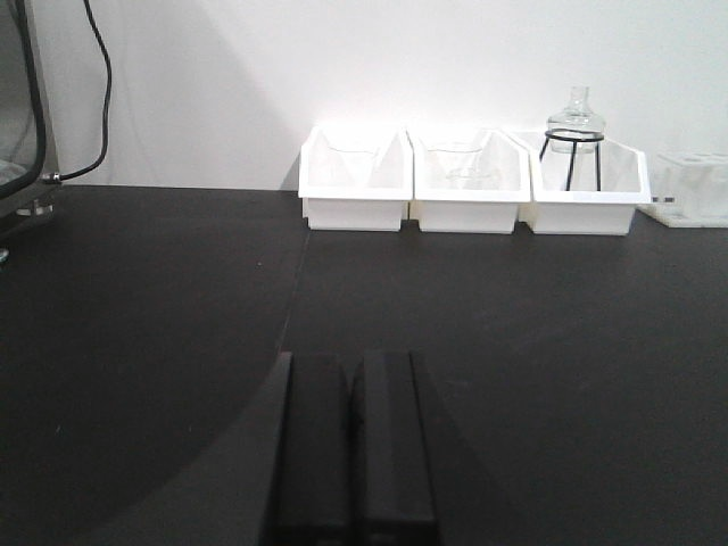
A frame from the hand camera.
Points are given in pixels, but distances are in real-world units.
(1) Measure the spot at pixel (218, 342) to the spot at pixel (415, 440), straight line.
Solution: About 0.427 m.
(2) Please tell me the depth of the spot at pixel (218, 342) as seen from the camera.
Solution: Estimated at 0.492 m.
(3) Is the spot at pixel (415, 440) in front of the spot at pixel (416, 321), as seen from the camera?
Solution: yes
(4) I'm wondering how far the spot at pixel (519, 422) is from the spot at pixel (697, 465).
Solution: Straight line: 0.111 m.
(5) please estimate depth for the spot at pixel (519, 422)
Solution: Estimated at 0.400 m.
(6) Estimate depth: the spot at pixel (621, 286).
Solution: 0.622 m, roughly.
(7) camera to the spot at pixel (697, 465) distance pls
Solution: The spot at pixel (697, 465) sits about 0.360 m away.
